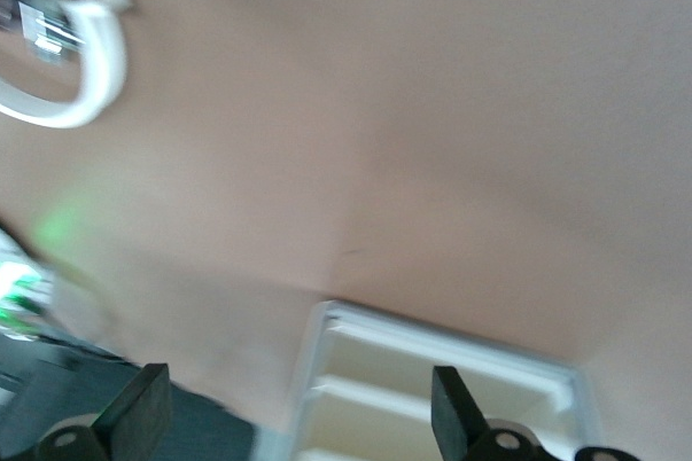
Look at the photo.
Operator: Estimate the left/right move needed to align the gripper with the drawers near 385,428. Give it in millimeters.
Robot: right: 62
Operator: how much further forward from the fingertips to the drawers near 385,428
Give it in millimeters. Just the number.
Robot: 230
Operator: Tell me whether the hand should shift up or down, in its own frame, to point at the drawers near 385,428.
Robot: down
